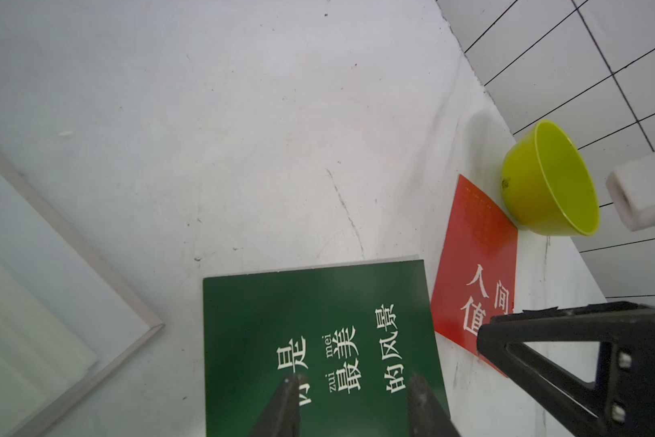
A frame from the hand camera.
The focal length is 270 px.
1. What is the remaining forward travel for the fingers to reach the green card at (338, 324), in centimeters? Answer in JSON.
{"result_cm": 6}
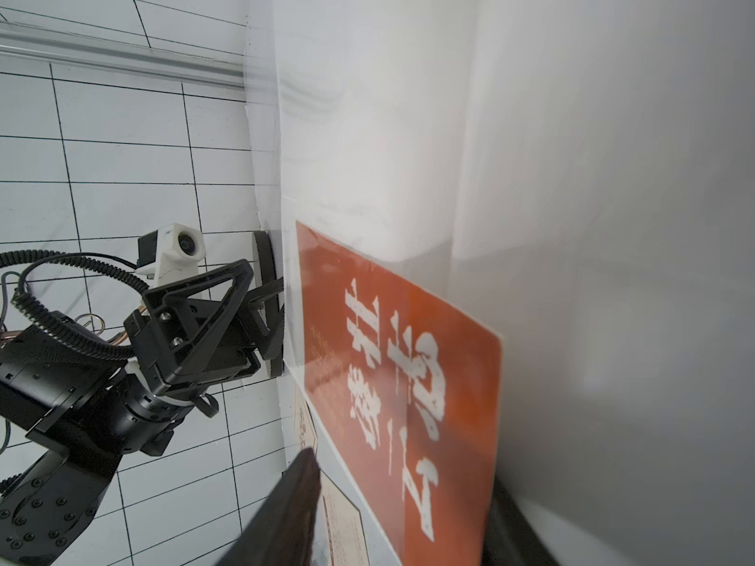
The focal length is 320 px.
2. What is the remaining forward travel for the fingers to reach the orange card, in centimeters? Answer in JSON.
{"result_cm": 1}
